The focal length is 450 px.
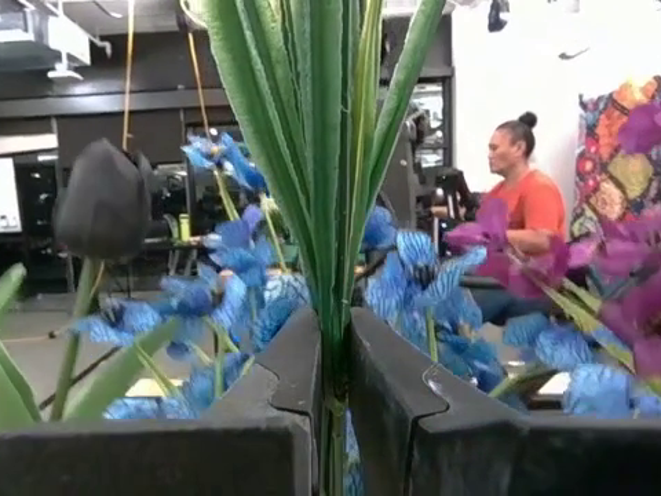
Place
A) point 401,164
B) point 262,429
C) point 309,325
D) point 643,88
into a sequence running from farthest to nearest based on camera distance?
point 643,88, point 401,164, point 309,325, point 262,429

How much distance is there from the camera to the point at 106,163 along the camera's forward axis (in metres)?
0.158

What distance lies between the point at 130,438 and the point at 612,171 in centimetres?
343.1

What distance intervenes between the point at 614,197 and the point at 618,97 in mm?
602

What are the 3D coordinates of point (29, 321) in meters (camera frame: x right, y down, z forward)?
(-2.878, 0.705, 3.996)

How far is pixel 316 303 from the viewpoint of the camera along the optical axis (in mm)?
104

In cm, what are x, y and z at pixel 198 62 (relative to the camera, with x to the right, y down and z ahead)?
(-126.4, -177.5, 417.7)

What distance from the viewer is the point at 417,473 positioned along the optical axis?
65 mm

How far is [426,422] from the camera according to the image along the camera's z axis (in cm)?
6.1

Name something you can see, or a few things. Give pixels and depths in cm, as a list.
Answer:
- green leafy stem (329, 324): 10.3 cm
- dark bud (101, 200): 15.6 cm

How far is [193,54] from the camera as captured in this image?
415.6cm

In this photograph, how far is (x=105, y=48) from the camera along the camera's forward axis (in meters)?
4.061

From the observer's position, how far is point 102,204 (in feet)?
0.513

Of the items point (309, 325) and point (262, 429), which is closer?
point (262, 429)

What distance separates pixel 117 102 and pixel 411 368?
476.8 cm

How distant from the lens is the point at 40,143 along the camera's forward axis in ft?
13.517

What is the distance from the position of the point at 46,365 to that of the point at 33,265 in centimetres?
174.2

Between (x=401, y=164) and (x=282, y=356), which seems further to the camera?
(x=401, y=164)
